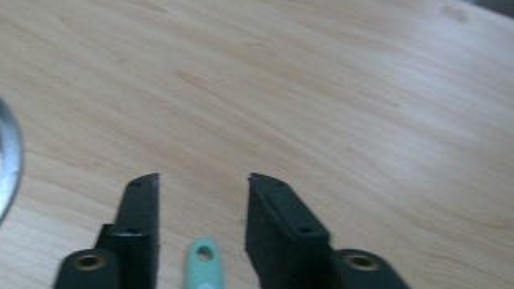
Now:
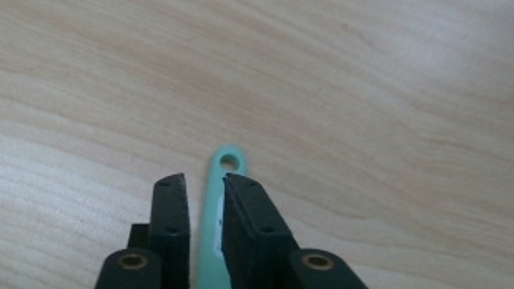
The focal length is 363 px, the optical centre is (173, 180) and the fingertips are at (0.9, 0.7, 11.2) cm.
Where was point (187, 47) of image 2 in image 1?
[221, 157]
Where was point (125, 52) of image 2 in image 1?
[170, 157]
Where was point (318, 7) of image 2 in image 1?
[329, 132]
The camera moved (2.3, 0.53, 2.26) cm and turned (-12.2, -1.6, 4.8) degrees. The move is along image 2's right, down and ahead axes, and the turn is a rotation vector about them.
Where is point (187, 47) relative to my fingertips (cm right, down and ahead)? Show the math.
In image 1: (221, 157)
Lens distortion: small
Corrected for the turn = (221, 157) rotated by (12.2, 1.6, -4.8) degrees = (228, 72)
Disparity in x = 228 - 187 = 41 px
Pixels from centre = 228 - 173 = 55 px
Depth = (focal length * move right - pixels from centre * move ahead) / disparity = (363 * 2.3 - 55 * 2.26) / 41 = (834.9 - 124.3) / 41 = 710.6 / 41 = 17.3 cm
Right of the camera = (x - centre x) * depth / focal length = (187 - 173) * 17.3 / 363 = 0.7 cm
Down from the camera = (y - centre y) * depth / focal length = (47 - 180) * 17.3 / 363 = -6.3 cm
Offset = (right, down, depth) - fingertips = (0.7, -6.3, 17.3) - (0.9, 0.7, 11.2) = (-0.2, -7.0, 6.1) cm
Is that point where the fingertips would close? no
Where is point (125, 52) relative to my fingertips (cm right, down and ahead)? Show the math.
In image 1: (170, 157)
Lens distortion: small
Corrected for the turn = (170, 157) rotated by (12.2, 1.6, -4.8) degrees = (175, 77)
Disparity in x = 175 - 125 = 50 px
Pixels from centre = 175 - 173 = 2 px
Depth = (focal length * move right - pixels from centre * move ahead) / disparity = (363 * 2.3 - 2 * 2.26) / 50 = (834.9 - 4.52) / 50 = 830.38 / 50 = 16.6 cm
Right of the camera = (x - centre x) * depth / focal length = (125 - 173) * 16.6 / 363 = -2.2 cm
Down from the camera = (y - centre y) * depth / focal length = (52 - 180) * 16.6 / 363 = -5.9 cm
Offset = (right, down, depth) - fingertips = (-2.2, -5.9, 16.6) - (0.9, 0.7, 11.2) = (-3.1, -6.6, 5.4) cm
Is that point where the fingertips would close? no
